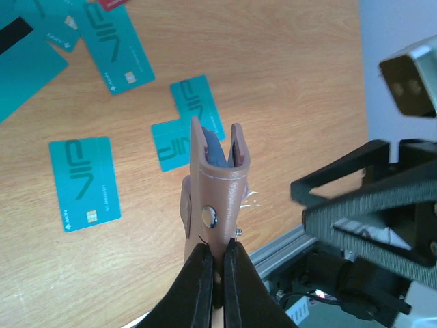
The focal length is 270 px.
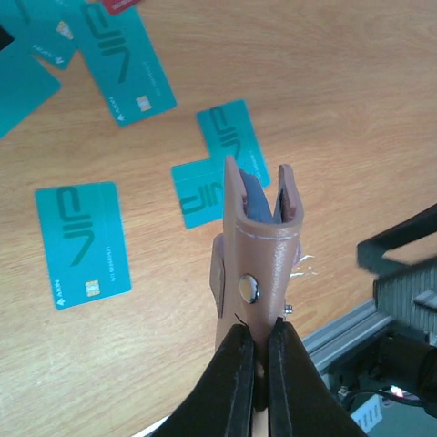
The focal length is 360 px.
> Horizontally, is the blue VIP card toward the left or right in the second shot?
left
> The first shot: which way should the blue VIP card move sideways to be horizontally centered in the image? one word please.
right
